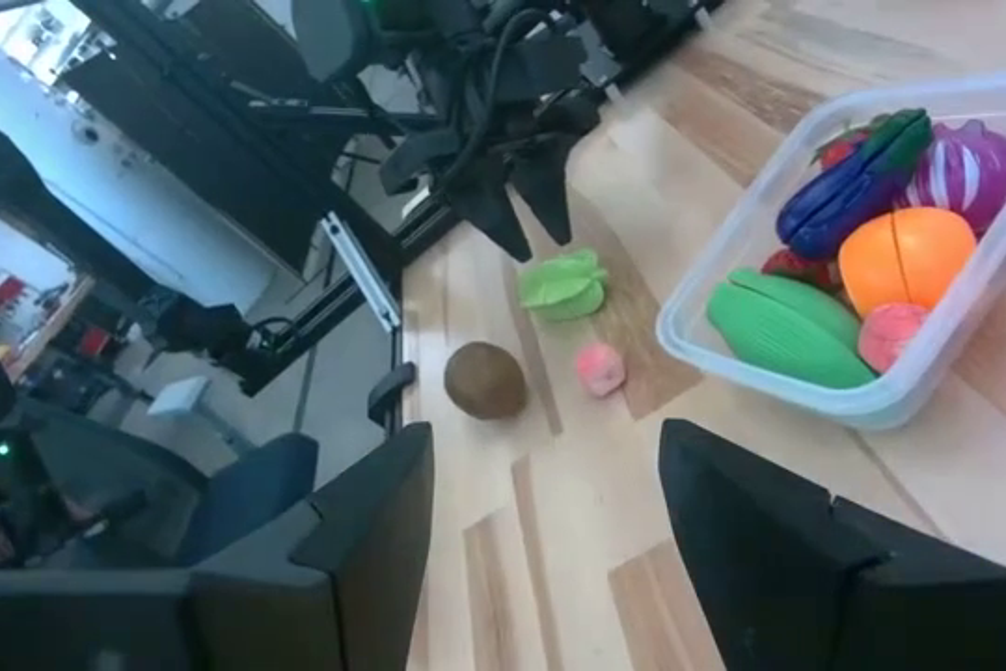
Along the viewing direction, how far away is the glossy purple toy eggplant? Tell me briefly. Depth: 10.5 inches.
Before the grasp: does the glossy purple toy eggplant fit within a 2 inches grip aperture? Yes
